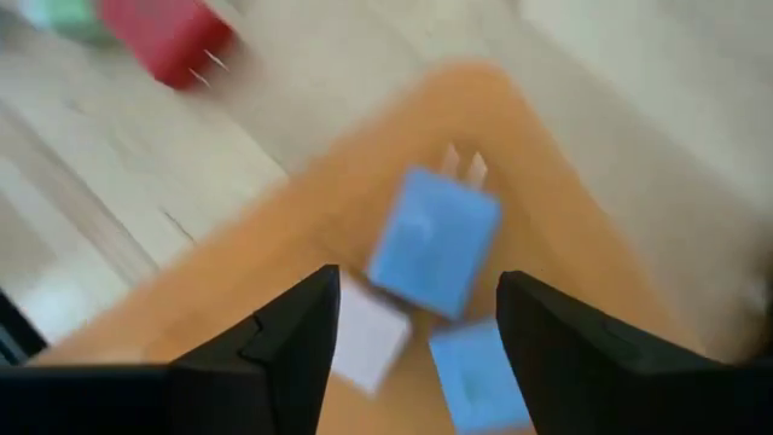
Please say whether the blue block near [443, 219] is narrow enough for gripper fingers that open to 80 mm.
A: Yes B: No
Answer: A
For a robot that picked up the blue block near [443, 219], which way would it carry it to reach the red block near [170, 30], left or right in the frame?
A: right B: left
Answer: B
To get to the red block near [170, 30], does the blue block near [443, 219] need to travel up or down in the frame?
A: up B: down
Answer: A
